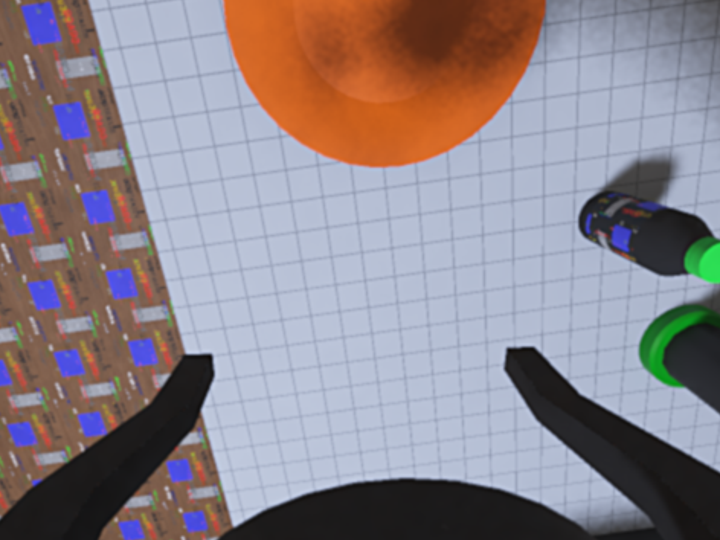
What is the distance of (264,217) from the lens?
1.396 ft

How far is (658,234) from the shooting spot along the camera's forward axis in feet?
1.18

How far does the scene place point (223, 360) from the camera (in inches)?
18.61

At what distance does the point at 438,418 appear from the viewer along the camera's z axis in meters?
0.52

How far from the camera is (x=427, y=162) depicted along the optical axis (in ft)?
1.39

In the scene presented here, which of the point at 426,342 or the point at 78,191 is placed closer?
the point at 426,342

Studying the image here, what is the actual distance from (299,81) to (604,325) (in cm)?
39.3

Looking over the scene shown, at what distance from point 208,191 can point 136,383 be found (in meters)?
1.01

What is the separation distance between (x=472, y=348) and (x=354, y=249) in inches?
6.59

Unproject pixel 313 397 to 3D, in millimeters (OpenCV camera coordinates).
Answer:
(-51, 137, 498)

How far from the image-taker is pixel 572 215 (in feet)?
1.49

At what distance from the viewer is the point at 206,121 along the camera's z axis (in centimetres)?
39.2

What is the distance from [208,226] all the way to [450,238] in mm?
231

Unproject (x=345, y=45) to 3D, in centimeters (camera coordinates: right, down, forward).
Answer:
(-1.3, -18.7, 37.9)

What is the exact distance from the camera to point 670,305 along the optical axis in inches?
19.66

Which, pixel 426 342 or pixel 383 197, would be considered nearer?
pixel 383 197
